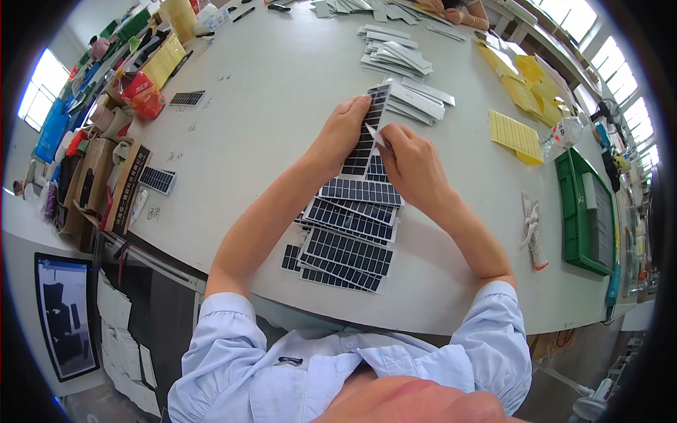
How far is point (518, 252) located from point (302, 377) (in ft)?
1.527

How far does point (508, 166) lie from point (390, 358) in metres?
0.479

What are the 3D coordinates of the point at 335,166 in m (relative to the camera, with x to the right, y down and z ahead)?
(0.002, -0.060, 0.253)

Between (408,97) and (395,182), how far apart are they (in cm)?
25.5

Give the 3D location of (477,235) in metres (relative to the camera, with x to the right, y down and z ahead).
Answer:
(0.193, 0.024, 0.248)

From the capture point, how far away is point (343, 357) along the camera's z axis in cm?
21.2

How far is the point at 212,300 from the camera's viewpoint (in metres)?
0.225

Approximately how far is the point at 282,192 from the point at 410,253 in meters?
0.231

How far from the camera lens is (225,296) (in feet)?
0.757

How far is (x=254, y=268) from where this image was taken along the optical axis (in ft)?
0.911

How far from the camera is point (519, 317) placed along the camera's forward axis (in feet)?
0.563

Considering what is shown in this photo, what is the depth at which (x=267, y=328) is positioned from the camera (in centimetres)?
52.6

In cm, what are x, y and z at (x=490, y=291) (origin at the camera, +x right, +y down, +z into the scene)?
(22.4, 10.6, 23.9)

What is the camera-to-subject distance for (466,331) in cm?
21.0

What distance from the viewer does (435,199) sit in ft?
0.787

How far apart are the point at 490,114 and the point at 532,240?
1.078 feet

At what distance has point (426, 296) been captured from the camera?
330mm

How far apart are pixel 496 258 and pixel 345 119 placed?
0.948ft
